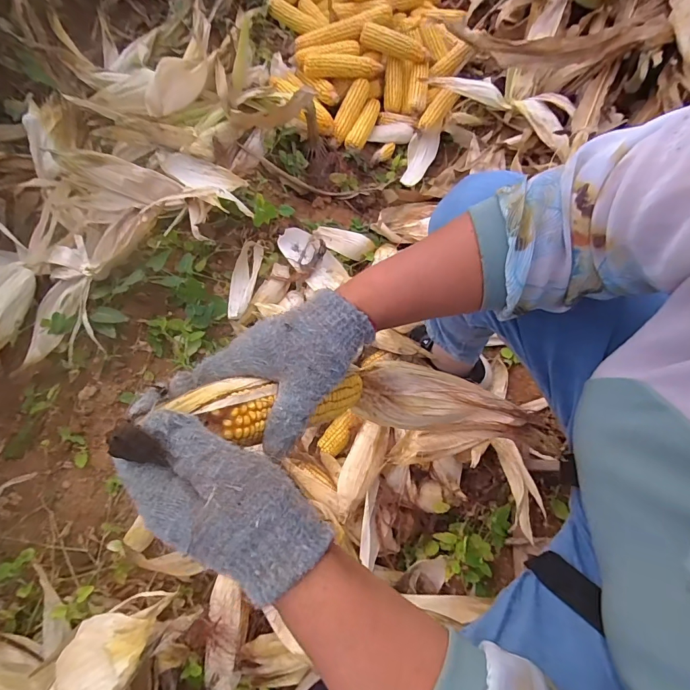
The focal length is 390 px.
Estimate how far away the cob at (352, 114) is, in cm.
104.9
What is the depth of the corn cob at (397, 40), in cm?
106.1
